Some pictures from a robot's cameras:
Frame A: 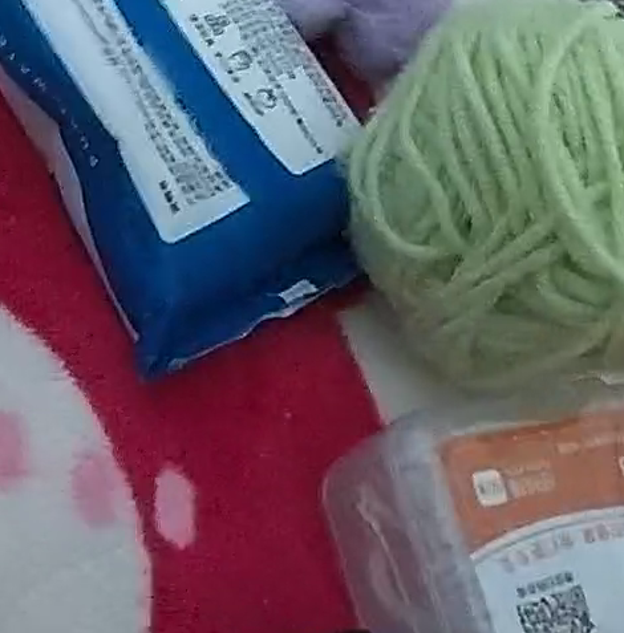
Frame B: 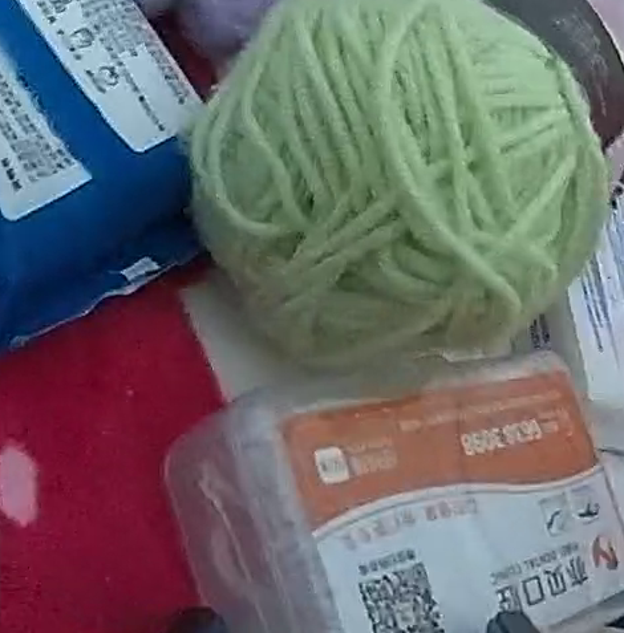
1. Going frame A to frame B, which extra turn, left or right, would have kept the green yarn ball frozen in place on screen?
left
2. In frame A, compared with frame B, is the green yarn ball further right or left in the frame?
right
